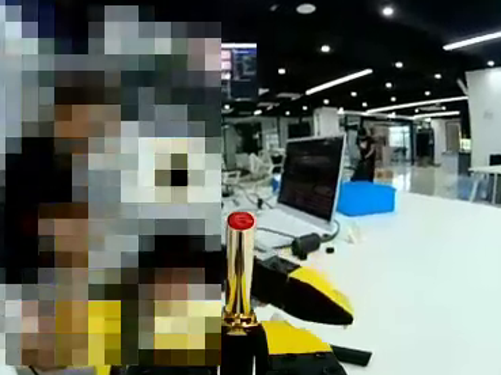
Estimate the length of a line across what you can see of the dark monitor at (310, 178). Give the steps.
Real size ≈ 21.7 cm
Opposite edges: (305, 212), (317, 137)
Size in the image = √((317 − 305)² + (212 − 137)²) = 76 px
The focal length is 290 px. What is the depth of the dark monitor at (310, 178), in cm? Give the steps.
Distance from the camera = focal length × real size / size in the image = 290 × 21.7 / 76 = 82.8 cm
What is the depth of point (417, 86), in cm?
480.9
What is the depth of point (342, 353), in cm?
26.8
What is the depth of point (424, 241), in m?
0.600
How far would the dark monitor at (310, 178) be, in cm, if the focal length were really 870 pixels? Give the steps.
Distance from the camera = focal length × real size / size in the image = 870 × 21.7 / 76 = 248.4 cm
